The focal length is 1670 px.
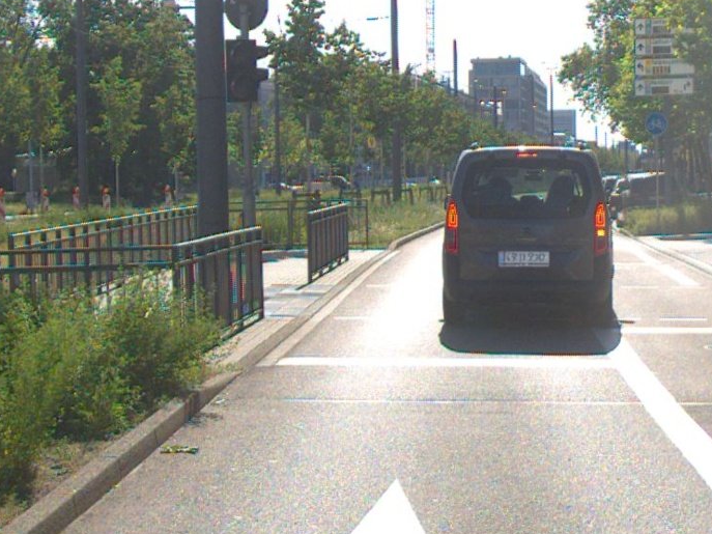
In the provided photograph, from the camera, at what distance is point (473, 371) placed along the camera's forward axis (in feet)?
43.4

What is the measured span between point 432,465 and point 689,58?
123 ft

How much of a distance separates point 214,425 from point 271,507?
2647 mm

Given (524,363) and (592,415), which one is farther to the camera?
(524,363)

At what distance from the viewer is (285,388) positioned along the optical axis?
12345 millimetres

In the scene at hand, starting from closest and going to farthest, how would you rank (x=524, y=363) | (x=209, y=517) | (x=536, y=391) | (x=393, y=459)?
(x=209, y=517) < (x=393, y=459) < (x=536, y=391) < (x=524, y=363)

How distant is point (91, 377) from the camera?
10186mm

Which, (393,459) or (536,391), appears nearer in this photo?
(393,459)

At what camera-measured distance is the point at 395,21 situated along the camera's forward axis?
62.1m

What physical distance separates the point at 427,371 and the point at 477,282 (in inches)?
142

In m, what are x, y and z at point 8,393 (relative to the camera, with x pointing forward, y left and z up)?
(8.52, 1.71, -0.60)

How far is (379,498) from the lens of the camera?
823 centimetres

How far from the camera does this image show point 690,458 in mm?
9314

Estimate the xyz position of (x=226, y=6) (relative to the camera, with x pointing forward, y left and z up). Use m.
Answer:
(17.79, 1.37, 2.63)

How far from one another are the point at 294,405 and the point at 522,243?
576 cm

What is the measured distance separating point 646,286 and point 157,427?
14.3 m

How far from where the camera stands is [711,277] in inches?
987

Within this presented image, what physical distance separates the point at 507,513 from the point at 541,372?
219 inches

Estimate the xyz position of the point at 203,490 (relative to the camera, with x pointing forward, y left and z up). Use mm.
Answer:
(8402, 744, -1050)

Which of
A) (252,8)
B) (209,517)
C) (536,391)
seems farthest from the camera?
(252,8)

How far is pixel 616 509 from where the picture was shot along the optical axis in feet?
26.0

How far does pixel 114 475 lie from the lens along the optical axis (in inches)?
331

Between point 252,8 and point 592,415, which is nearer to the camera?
point 592,415
